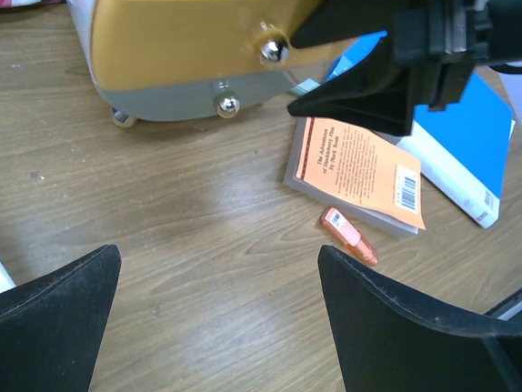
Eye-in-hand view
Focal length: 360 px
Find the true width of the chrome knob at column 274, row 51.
0.02 metres
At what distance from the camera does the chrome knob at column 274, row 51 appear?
0.24 metres
